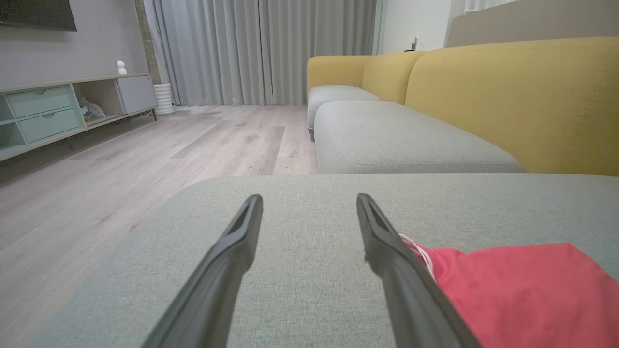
> What's the camera depth reading for the garment at (522, 290)?
0.6 feet
> I want to know how far the surface at (143, 128) is from the camera.
7.6 feet
> Is the surface at (498, 276) nearer the camera than the surface at (50, 214), or is it the reverse?
the surface at (498, 276)
> Estimate depth: the surface at (120, 69).
7.5 feet
